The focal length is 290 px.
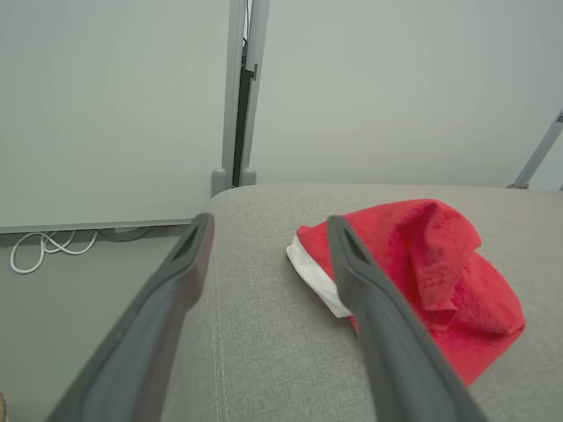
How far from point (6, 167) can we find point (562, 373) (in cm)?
95.4

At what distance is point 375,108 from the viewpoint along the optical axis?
2.461 ft

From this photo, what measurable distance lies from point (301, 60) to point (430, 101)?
391 mm

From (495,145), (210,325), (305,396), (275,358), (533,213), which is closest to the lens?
(305,396)

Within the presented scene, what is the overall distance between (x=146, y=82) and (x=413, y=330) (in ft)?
2.19

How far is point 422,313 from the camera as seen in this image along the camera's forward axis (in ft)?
0.74

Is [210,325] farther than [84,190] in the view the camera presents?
No

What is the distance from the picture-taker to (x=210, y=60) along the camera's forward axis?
0.59m

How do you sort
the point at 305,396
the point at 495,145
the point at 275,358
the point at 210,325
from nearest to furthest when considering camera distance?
the point at 305,396
the point at 275,358
the point at 210,325
the point at 495,145

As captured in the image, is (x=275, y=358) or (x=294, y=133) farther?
(x=294, y=133)

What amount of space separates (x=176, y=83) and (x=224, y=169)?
23.1 centimetres

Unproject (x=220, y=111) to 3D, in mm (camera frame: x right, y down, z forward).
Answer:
(-143, -231, 655)

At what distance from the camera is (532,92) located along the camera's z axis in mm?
846

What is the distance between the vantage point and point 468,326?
9.14 inches

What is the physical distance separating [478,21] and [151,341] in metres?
0.93

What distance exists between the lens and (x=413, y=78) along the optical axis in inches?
28.55

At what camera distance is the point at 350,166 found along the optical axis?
2.767 feet

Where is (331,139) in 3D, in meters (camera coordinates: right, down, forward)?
(0.131, -0.193, 0.773)

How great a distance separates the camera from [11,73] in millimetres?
498

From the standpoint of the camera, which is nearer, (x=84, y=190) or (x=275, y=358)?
(x=275, y=358)

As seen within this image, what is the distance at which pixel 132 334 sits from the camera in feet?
0.19

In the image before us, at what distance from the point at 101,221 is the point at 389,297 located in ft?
2.71

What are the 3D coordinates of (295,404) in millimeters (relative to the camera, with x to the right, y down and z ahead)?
(10, 144, 210)
